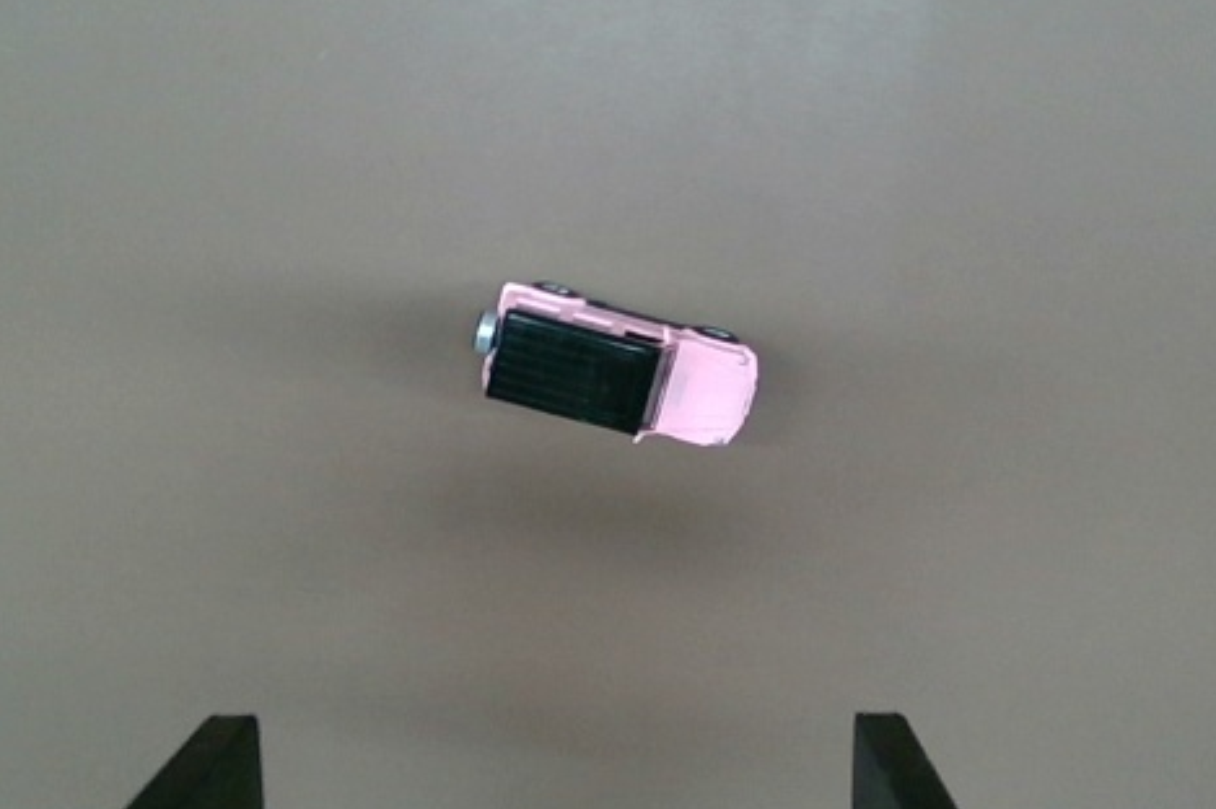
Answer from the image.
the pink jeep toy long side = 130 mm
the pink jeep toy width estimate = 52 mm
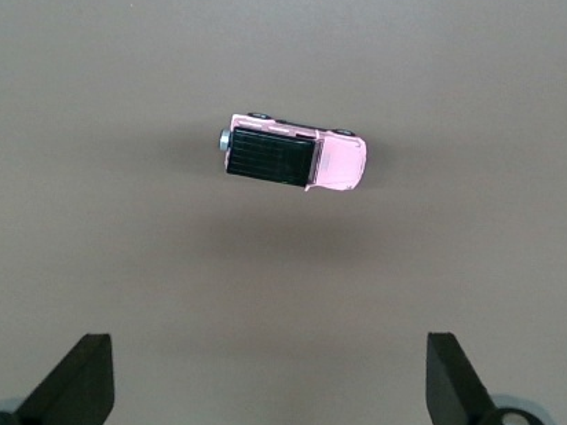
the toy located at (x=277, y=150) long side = 128 mm
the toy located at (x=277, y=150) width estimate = 53 mm
